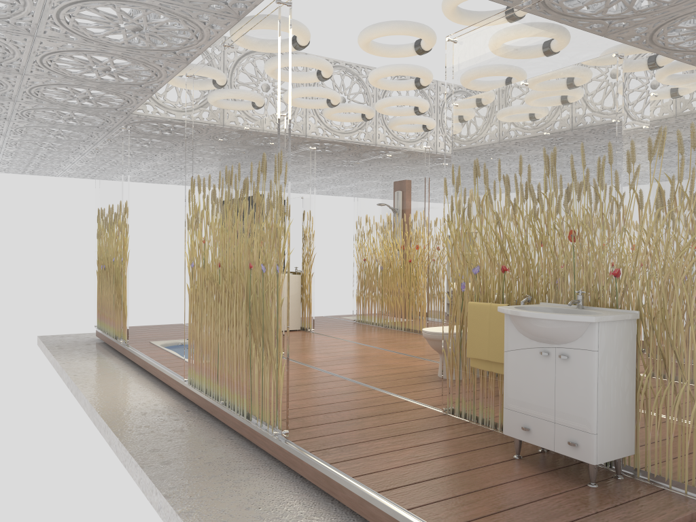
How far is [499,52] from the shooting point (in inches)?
147

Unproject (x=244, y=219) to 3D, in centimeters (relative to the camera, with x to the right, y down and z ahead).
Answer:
(-68, -27, 396)

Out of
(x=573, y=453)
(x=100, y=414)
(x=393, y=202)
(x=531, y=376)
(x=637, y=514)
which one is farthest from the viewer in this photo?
(x=393, y=202)

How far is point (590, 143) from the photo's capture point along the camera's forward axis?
318 cm

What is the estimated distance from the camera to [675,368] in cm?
280

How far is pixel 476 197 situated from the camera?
390 centimetres

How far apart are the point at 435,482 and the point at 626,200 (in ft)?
5.53

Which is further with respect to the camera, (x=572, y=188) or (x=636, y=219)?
(x=572, y=188)

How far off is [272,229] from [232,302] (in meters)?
0.81

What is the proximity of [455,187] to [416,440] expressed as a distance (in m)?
1.67

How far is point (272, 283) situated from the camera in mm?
3589

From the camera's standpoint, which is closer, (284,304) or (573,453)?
(573,453)

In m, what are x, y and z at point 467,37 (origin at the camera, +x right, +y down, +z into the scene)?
(0.79, -1.47, 3.98)

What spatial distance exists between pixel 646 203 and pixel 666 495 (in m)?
1.37

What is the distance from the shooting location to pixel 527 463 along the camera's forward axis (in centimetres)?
319

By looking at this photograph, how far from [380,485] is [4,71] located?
523 cm

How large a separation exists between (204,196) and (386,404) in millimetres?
2098

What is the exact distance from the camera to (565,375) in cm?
295

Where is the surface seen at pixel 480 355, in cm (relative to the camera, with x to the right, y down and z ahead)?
(81, 58, 371)

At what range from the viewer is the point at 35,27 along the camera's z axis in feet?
14.9

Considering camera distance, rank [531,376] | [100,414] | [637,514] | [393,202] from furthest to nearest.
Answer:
1. [393,202]
2. [100,414]
3. [531,376]
4. [637,514]

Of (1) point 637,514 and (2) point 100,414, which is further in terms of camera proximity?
(2) point 100,414

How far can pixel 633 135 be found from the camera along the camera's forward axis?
298 centimetres
